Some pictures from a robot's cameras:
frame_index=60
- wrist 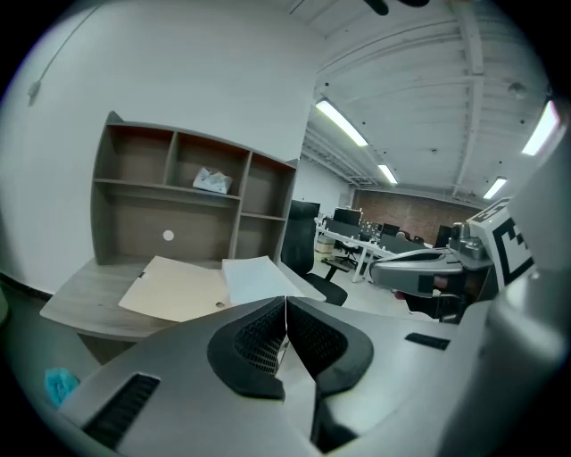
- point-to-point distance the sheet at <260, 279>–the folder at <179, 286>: 0.301m
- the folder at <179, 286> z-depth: 0.361m
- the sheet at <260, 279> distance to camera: 0.535m
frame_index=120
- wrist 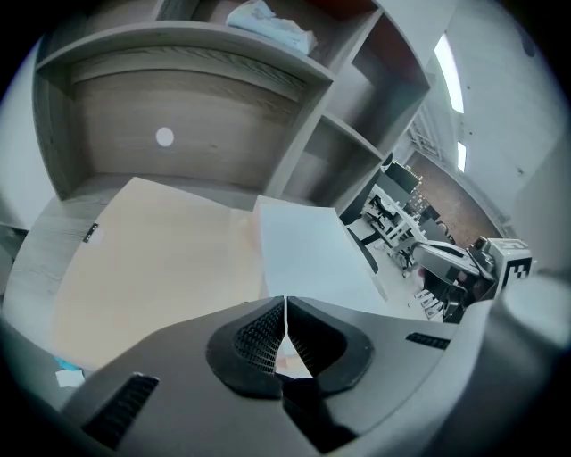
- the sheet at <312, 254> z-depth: 0.296m
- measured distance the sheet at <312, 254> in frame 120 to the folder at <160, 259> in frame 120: 0.284m
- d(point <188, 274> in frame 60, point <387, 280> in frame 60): 0.592m
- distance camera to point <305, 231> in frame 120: 0.318m
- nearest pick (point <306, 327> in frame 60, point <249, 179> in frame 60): point <306, 327> in frame 60
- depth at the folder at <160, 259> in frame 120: 0.159m
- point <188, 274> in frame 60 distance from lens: 0.447m
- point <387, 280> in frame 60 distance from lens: 0.126m
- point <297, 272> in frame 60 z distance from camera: 1.246m
